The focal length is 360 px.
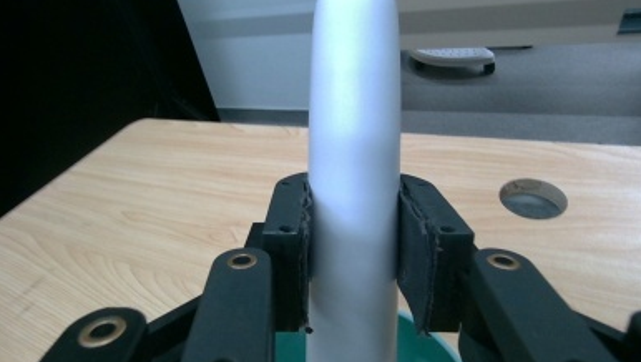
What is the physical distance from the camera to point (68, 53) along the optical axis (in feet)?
3.496

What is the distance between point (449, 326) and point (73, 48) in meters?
1.331

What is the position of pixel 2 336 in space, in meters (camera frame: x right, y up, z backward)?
(-0.256, -0.125, -0.288)

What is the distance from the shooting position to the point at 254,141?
17.56 inches

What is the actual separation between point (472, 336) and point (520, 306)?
0.65 inches

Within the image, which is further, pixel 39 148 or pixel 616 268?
pixel 39 148

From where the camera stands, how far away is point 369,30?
87 mm

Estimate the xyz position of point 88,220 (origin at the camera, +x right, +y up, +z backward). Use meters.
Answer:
(-0.250, -0.042, -0.386)

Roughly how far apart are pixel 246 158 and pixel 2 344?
0.265 metres

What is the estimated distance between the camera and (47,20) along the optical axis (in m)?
1.002

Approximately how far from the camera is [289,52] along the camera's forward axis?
1306mm

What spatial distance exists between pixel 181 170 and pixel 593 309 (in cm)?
40.3

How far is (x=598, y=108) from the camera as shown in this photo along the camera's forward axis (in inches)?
49.92

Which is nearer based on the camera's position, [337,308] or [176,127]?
[337,308]

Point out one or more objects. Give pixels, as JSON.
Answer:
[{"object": "teal ceramic mug", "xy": [419, 346]}]

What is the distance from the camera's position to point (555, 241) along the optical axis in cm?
25.9

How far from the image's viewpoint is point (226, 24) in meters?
1.291

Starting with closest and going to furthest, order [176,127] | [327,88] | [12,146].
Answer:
1. [327,88]
2. [176,127]
3. [12,146]
